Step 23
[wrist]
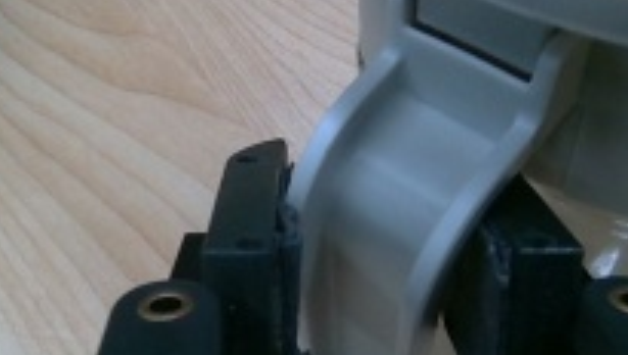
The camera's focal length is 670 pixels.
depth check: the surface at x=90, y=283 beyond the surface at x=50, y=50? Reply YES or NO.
NO
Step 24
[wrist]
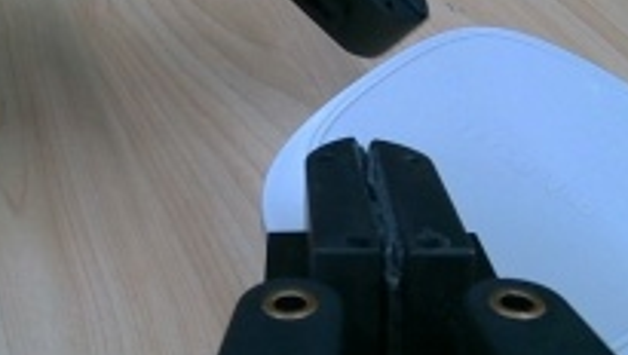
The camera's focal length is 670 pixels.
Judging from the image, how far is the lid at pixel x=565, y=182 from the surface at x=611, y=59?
~22.6 cm
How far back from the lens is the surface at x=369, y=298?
~8.2 cm
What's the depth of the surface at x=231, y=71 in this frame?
~31.3 cm
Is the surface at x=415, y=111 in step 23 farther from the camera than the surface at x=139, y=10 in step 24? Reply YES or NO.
NO
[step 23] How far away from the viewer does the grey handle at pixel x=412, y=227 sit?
~8.3 cm
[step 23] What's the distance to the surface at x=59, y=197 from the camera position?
~19.4 cm
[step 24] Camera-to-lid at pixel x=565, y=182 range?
~13.6 cm
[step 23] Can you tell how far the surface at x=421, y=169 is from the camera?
~8.4 cm
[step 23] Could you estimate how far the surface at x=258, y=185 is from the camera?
~8.8 cm
